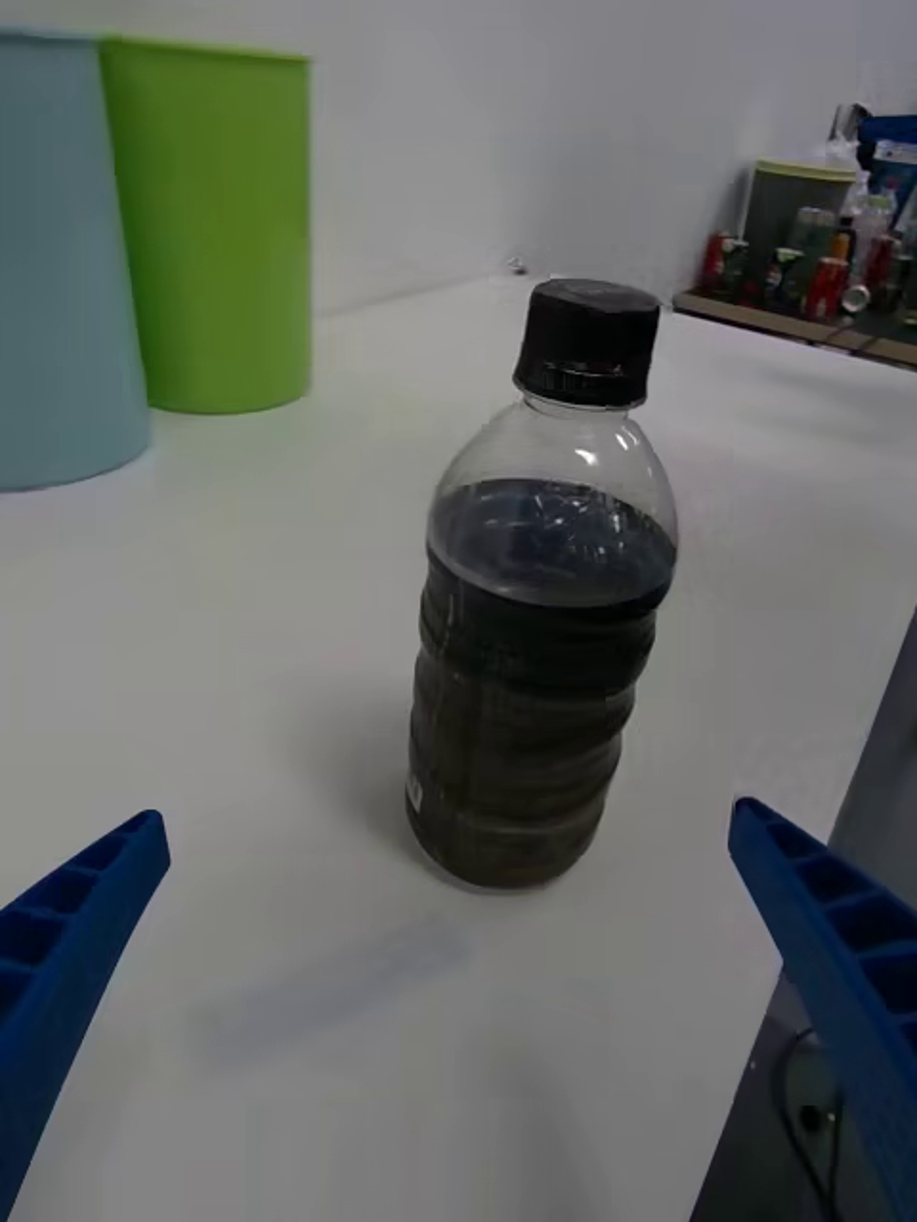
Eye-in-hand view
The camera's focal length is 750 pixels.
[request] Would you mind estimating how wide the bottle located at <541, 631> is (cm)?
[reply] That'd be about 6.3 cm.
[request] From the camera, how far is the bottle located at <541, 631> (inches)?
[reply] That's 7.3 in.
